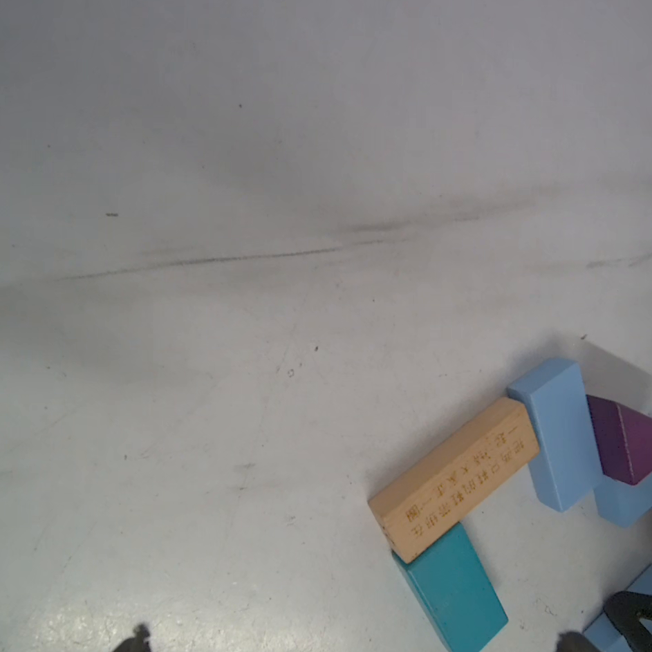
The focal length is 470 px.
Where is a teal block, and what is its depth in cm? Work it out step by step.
Location: (450, 595)
Endpoints: (425, 611), (489, 580)
Size in the image = √((489 - 425)² + (611 - 580)²) = 71 px
Actual size ≈ 3.2 cm
Depth = focal length × actual size / size in the image = 470 × 3.2 / 71 = 21.2 cm
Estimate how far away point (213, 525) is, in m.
0.166
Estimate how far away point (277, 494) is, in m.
0.173
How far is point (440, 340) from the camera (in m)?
0.190
